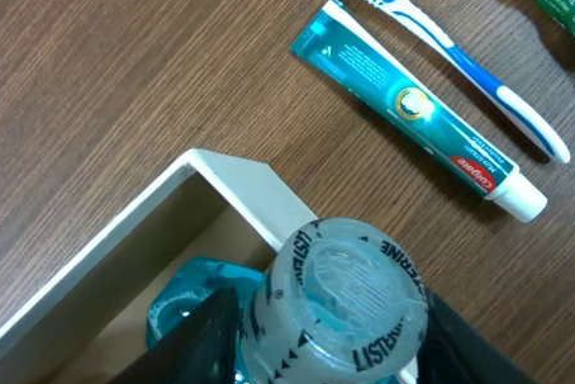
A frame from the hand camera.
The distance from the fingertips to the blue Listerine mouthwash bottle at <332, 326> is 1.0 inches.
